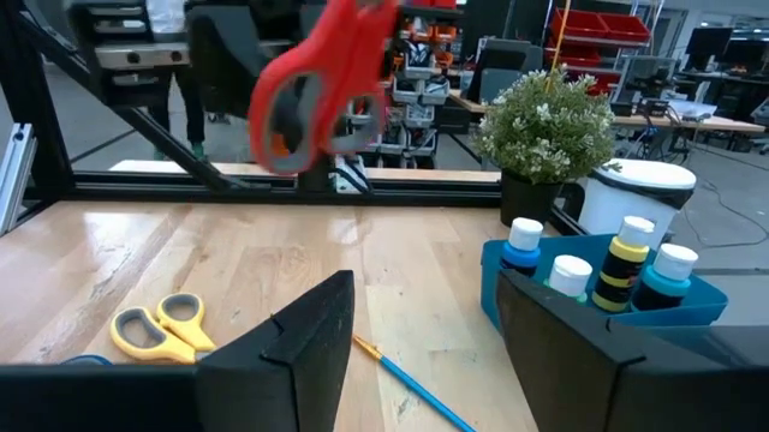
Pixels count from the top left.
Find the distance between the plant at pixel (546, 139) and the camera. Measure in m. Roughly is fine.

About 0.47 metres

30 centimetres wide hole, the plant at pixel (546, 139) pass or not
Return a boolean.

True

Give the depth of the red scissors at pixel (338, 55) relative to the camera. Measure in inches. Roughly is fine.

About 6 inches

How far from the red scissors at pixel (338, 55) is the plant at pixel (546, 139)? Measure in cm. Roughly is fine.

About 38 centimetres

